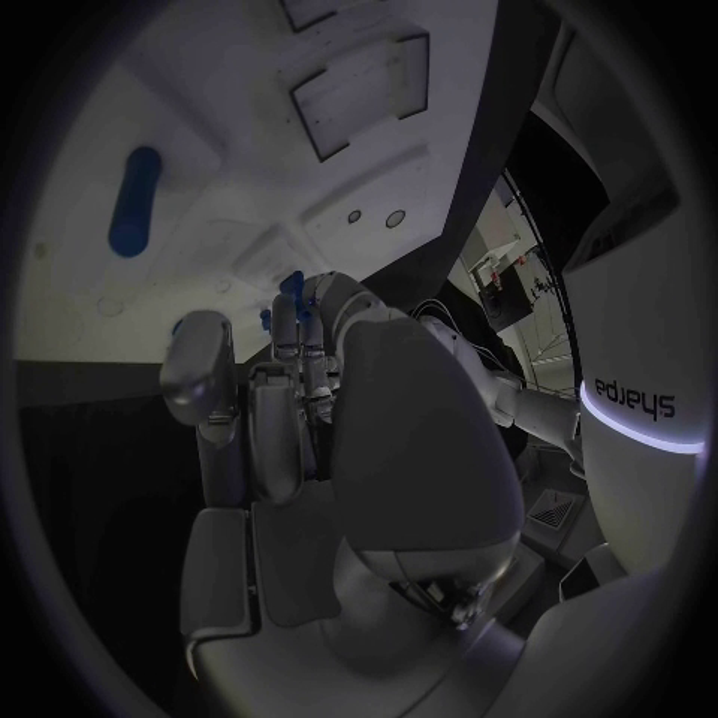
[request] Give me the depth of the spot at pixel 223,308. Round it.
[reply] 18 cm.
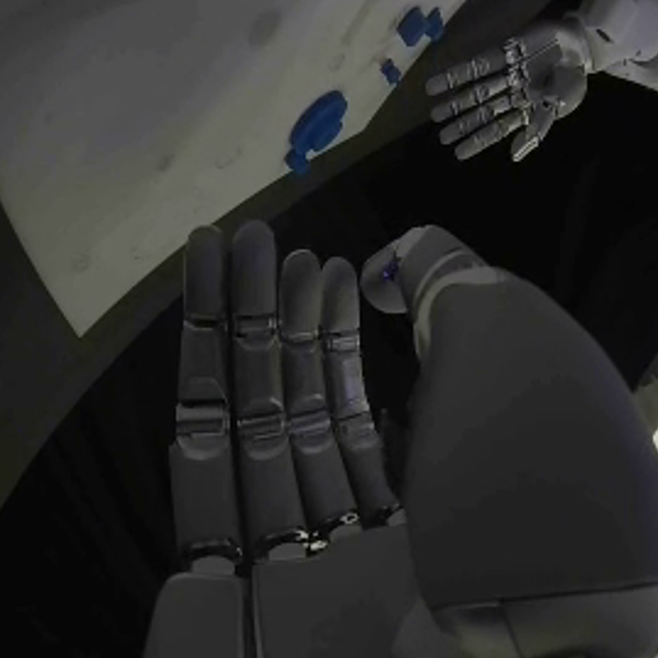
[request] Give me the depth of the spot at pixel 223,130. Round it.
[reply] 19 cm.
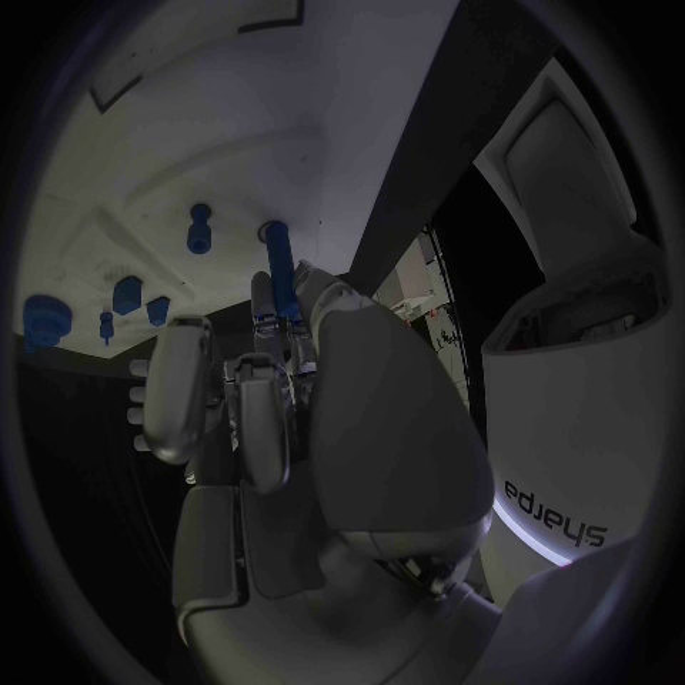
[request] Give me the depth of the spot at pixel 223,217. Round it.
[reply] 9 cm.
